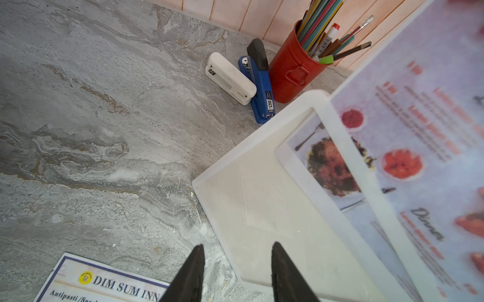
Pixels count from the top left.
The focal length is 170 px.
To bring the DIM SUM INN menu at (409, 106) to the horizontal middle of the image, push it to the left.
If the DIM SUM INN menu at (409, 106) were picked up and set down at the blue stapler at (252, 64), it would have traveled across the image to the left.
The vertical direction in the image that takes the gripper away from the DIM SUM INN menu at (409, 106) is down.
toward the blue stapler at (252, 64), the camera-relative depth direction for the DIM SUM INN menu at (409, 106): farther
